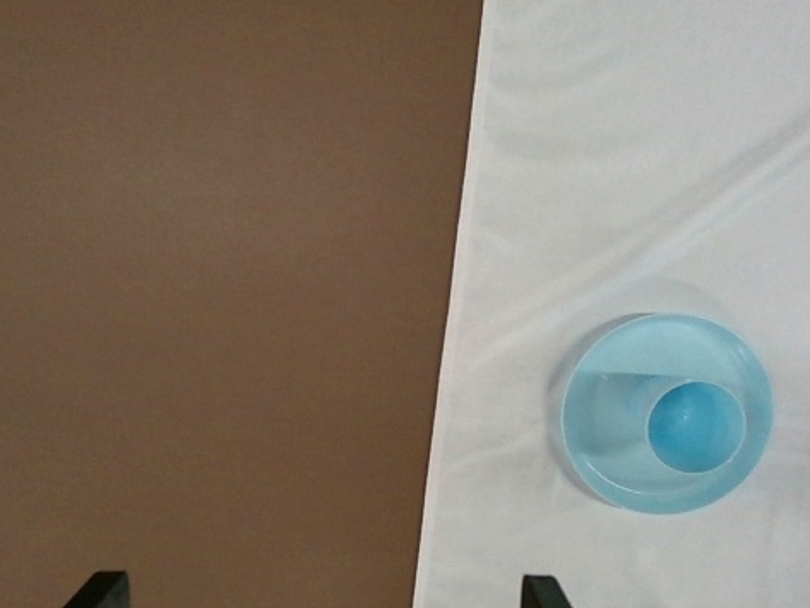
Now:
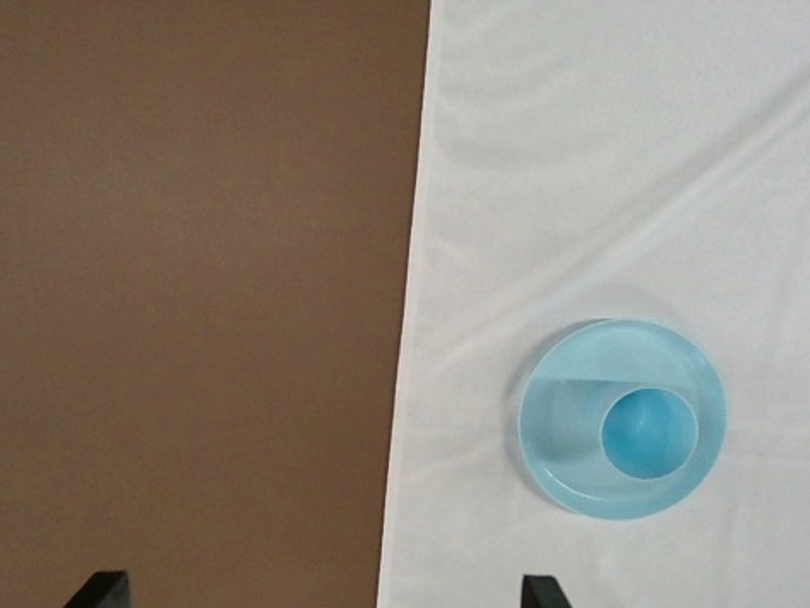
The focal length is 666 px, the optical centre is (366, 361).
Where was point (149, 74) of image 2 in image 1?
[203, 63]
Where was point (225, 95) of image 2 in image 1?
[277, 84]
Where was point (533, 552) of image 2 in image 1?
[572, 544]
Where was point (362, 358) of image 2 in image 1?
[406, 347]
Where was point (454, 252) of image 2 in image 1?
[501, 243]
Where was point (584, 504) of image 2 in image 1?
[626, 497]
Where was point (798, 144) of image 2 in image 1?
out of view
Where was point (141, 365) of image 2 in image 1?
[188, 350]
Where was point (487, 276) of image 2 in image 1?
[533, 268]
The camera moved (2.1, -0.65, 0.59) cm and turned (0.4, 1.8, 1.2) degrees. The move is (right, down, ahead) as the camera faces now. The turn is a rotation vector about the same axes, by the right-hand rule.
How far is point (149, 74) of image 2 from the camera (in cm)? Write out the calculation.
Same point in image 1: (203, 63)
Lens distortion: small
Corrected for the turn = (203, 63) rotated by (-0.4, -1.8, -1.2) degrees = (175, 70)
Parallax in x = 175 - 149 = 26 px
Pixels from centre = 175 - 366 = -191 px
Depth = (focal length · move right - pixels from centre · move ahead) / parallax = (666 · 2.1 - (-191) · 0.59) / 26 = (1398.6 - (-112.69)) / 26 = 1511.29 / 26 = 58.1 cm
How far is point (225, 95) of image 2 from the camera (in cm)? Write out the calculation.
Same point in image 1: (277, 84)
Lens distortion: small
Corrected for the turn = (277, 84) rotated by (-0.4, -1.8, -1.2) degrees = (250, 90)
Parallax in x = 250 - 225 = 25 px
Pixels from centre = 250 - 366 = -116 px
Depth = (focal length · move right - pixels from centre · move ahead) / parallax = (666 · 2.1 - (-116) · 0.59) / 25 = (1398.6 - (-68.44)) / 25 = 1467.04 / 25 = 58.7 cm
